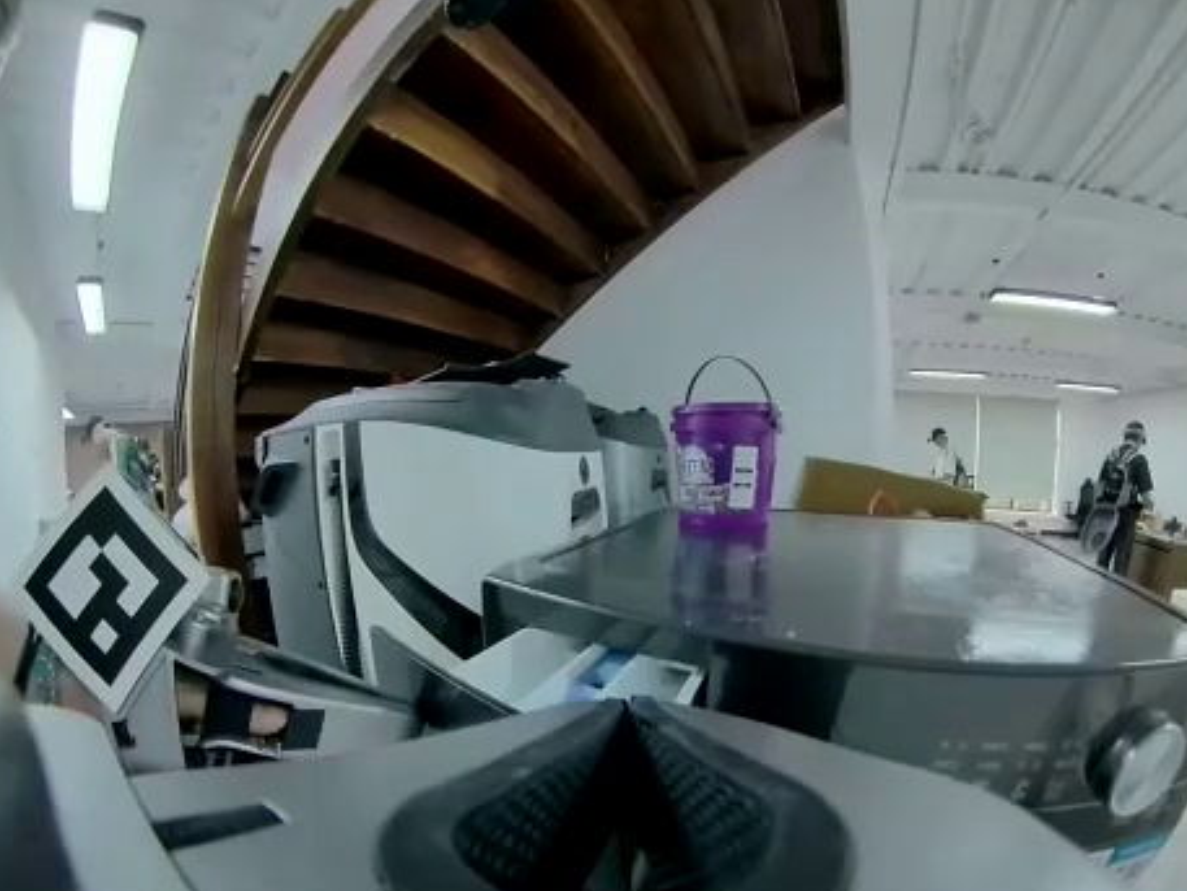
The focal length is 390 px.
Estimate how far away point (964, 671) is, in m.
0.163
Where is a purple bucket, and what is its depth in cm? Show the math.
Pixel: (725, 442)
Opposite edges: (675, 442), (776, 450)
Apparent size = √((776 − 675)² + (450 − 442)²) = 101 px
Real size ≈ 14.2 cm
Distance = focal length × real size ÷ apparent size = 390 × 14.2 ÷ 101 = 54.8 cm
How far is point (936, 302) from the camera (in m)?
3.060
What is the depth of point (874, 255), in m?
1.373
